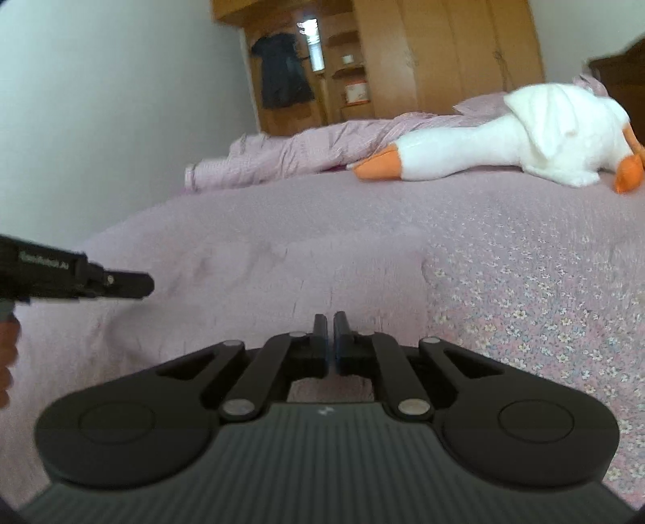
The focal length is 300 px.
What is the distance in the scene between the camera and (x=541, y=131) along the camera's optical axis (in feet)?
1.829

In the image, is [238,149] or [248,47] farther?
[248,47]

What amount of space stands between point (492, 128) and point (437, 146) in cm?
17.3

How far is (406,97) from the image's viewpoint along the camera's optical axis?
2.429 metres

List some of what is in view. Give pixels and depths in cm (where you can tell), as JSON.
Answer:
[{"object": "bedspread", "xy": [544, 282], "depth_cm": 22.7}, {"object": "small pink garment", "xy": [306, 274]}]

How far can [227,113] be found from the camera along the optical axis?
3095 mm

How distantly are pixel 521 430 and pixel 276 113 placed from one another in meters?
3.873

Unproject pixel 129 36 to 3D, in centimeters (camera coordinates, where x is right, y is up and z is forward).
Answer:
(-174.9, 189.9, 167.7)

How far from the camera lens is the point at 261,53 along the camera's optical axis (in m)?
2.953

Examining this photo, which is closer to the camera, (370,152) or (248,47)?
(370,152)

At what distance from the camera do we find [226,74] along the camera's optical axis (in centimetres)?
301.2

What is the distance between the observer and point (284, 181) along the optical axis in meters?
0.899

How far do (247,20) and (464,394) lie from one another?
421.6cm

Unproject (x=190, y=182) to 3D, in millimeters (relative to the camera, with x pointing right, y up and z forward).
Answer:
(-507, 258, 1014)

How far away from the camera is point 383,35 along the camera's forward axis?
220.8cm

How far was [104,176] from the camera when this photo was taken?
70.04 inches

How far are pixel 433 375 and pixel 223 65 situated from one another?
385.9cm

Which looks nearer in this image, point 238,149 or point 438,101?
point 238,149
